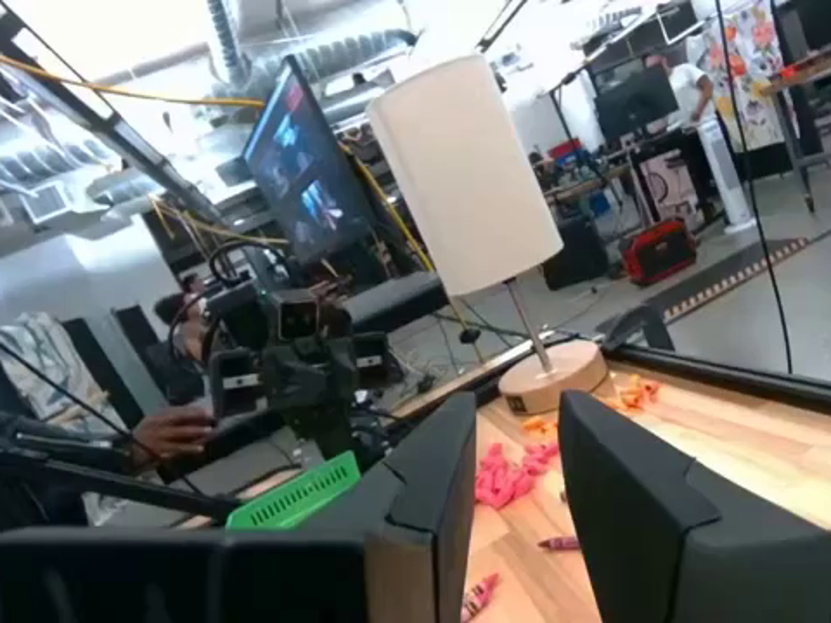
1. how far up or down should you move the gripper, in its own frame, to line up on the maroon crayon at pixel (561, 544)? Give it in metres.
0.259 m down
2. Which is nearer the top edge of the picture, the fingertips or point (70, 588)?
the fingertips
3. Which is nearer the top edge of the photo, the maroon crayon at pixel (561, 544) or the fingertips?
the fingertips
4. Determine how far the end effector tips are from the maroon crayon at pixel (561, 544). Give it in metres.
~0.360 m
